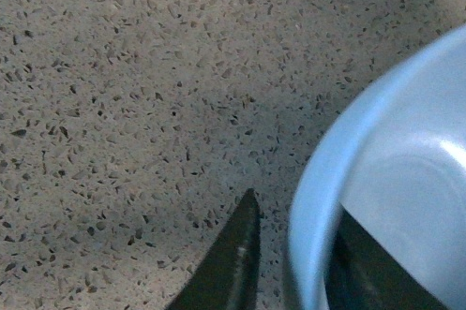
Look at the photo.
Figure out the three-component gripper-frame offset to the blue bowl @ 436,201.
right by 59 millimeters, down by 22 millimeters, forward by 25 millimeters
